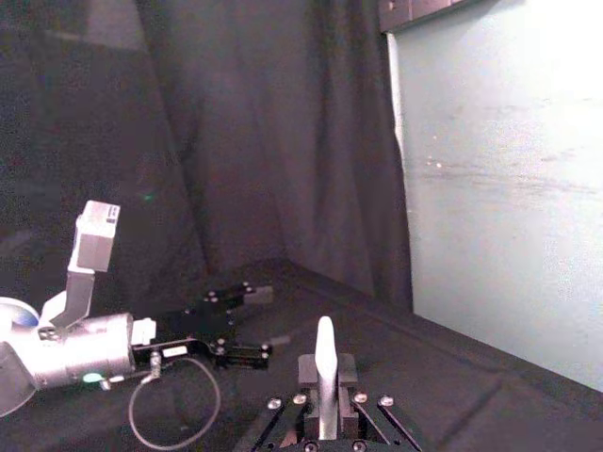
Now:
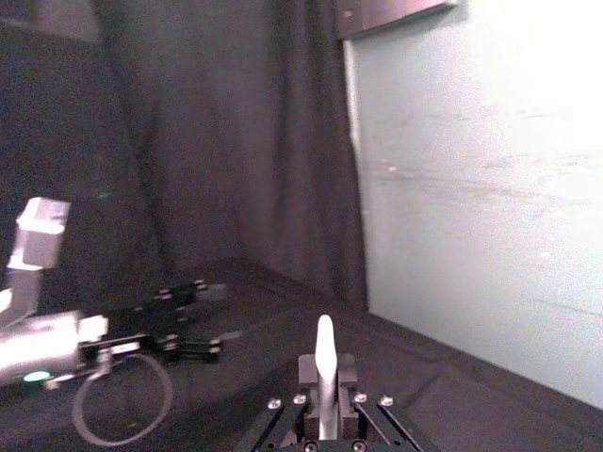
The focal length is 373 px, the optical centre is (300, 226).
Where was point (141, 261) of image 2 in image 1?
[186, 262]
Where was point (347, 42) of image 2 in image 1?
[390, 35]
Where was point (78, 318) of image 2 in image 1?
[130, 321]
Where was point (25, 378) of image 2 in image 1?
[82, 379]
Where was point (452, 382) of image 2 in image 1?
[517, 395]
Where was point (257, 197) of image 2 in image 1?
[298, 197]
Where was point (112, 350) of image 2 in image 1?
[163, 354]
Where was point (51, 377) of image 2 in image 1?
[105, 378]
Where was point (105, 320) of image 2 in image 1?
[156, 323]
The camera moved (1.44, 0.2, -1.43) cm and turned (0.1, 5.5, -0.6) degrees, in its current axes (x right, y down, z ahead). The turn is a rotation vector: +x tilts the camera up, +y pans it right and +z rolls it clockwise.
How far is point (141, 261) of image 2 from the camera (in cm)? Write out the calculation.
Same point in image 1: (186, 262)
Lens distortion: small
Without the rotation = (186, 262) rotated by (-0.1, -5.5, 0.6) degrees = (145, 263)
Parallax in x = 145 - 141 = 4 px, too small to triangulate
Depth by eye ≈ 82.5 cm
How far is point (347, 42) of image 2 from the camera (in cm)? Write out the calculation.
Same point in image 1: (390, 35)
Lens distortion: small
Without the rotation = (390, 35) rotated by (-0.1, -5.5, 0.6) degrees = (355, 40)
Parallax in x = 355 - 347 = 8 px, too small to triangulate
Depth by eye ≈ 85.5 cm
